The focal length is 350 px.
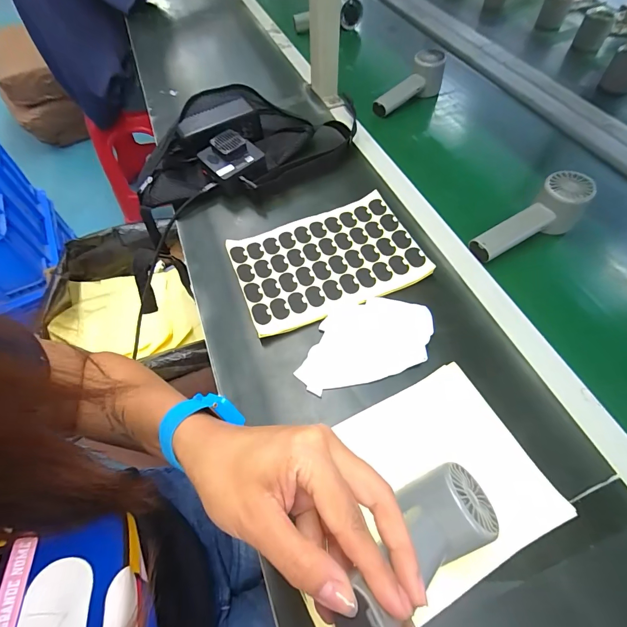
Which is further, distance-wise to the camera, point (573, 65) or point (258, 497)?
point (573, 65)

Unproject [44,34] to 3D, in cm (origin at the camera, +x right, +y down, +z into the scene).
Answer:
(-78.1, -81.1, 101.0)

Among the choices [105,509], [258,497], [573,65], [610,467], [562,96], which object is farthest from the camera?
[573,65]

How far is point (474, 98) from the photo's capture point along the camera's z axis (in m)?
0.712

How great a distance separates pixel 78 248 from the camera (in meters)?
0.783

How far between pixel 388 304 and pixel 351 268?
68 millimetres

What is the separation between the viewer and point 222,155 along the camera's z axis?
0.510 meters

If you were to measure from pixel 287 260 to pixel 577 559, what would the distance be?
0.390 m

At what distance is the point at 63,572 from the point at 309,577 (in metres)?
0.138

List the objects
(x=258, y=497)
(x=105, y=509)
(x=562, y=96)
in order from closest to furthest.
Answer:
1. (x=258, y=497)
2. (x=105, y=509)
3. (x=562, y=96)

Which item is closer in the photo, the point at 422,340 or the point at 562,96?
the point at 422,340

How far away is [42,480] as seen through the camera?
18.1 cm

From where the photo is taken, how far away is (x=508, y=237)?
0.424 m

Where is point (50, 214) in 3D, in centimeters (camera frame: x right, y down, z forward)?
(-85.2, -32.0, 112.6)

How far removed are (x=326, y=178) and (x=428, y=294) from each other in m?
0.244

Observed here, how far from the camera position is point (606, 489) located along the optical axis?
29.2 centimetres

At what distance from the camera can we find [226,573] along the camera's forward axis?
15.38 inches

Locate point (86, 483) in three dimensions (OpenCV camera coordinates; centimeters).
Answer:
(-13.2, 9.9, 20.2)

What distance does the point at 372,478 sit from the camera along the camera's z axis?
0.618 feet

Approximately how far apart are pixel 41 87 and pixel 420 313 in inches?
82.68

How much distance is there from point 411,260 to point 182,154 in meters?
0.401

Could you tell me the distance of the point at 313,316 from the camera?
39.6cm

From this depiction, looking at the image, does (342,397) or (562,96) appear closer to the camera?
(342,397)
